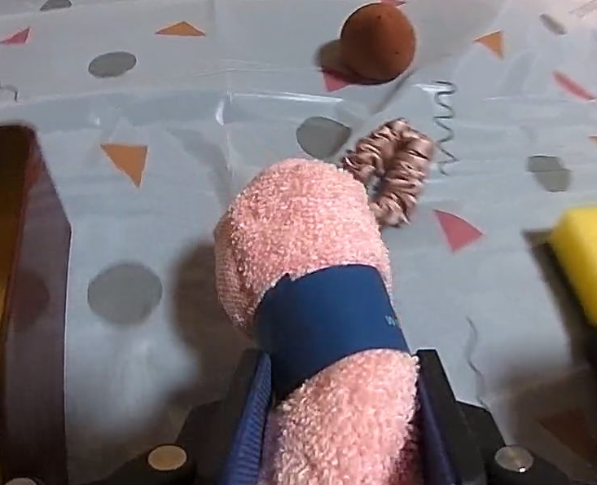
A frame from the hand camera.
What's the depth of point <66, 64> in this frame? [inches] 11.1
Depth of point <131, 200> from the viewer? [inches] 8.7
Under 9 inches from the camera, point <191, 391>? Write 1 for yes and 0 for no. 1
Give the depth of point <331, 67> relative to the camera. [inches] 11.9
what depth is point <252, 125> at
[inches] 10.2
